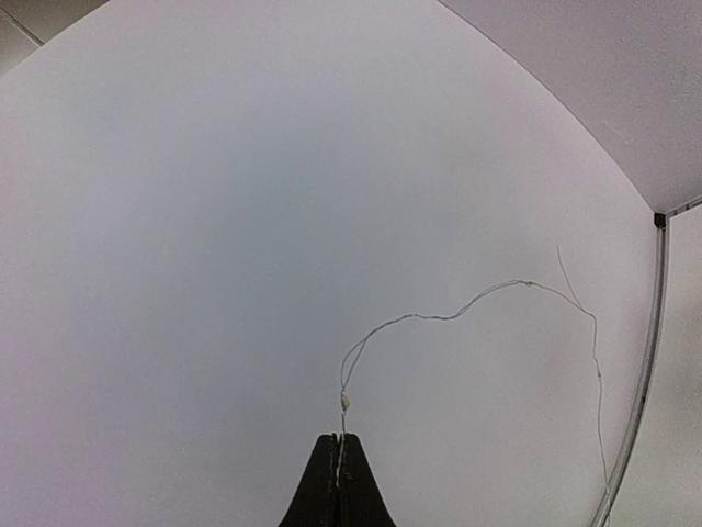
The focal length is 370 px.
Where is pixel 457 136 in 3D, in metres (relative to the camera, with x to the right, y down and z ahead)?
(0.142, -0.146, 0.422)

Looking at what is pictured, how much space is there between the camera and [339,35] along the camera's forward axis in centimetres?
41.6

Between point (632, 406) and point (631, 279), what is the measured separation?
0.651 feet

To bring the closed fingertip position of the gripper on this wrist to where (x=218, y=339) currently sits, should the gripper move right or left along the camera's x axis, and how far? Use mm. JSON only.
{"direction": "left", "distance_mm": 96}

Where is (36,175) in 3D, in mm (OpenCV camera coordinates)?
(-286, -77, 265)

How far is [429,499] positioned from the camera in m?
0.289

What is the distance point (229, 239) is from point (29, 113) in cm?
27.0

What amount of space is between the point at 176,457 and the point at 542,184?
518 millimetres

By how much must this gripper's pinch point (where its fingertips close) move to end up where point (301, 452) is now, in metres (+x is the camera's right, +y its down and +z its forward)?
(-0.032, 0.105, 0.180)

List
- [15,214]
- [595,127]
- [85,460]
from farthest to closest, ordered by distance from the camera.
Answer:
[595,127], [15,214], [85,460]

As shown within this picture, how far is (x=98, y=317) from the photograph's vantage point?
25.4 centimetres

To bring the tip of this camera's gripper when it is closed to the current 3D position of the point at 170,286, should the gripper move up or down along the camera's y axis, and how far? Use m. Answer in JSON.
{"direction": "up", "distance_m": 0.030}

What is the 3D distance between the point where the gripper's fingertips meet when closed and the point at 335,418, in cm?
21.2

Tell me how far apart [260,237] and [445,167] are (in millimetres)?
222

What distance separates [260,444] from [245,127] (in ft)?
0.929

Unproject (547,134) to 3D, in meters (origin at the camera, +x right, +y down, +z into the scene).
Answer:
(0.318, -0.189, 0.494)

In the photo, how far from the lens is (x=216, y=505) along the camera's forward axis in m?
0.240

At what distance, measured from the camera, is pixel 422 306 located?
0.342 m

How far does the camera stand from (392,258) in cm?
34.6

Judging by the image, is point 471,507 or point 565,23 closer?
point 471,507

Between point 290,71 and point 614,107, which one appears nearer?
point 290,71

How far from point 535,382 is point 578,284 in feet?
0.504

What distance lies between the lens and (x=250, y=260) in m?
0.306

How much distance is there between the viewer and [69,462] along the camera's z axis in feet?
0.696

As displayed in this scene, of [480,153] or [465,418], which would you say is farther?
[480,153]

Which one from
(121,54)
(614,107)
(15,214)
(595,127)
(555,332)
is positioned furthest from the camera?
(595,127)

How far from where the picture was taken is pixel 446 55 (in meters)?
0.472
